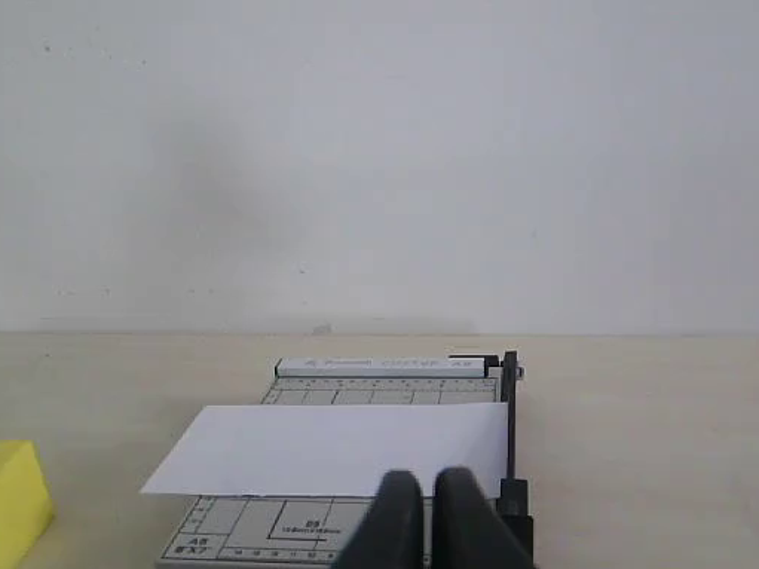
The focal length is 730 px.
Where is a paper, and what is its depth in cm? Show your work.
Position in the image: (235, 449)
Edge pixels: (173, 450), (505, 450)
Apparent size = 505 - 173 = 332 px
Physical size ≈ 21.8 cm
Depth = focal length * physical size / apparent size = 730 * 21.8 / 332 = 47.9 cm
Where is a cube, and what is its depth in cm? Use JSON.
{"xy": [5, 505], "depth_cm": 43.2}
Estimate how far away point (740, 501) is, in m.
0.46
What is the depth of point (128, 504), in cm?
49.5
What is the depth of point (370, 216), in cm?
66.6
